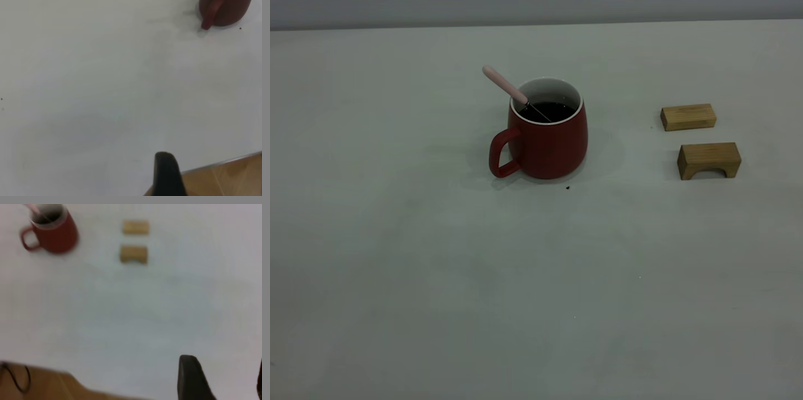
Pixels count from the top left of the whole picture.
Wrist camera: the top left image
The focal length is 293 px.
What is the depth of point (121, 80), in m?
0.551
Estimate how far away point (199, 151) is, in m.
0.489
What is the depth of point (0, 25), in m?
0.613
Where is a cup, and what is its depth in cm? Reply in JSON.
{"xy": [226, 9], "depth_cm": 54.3}
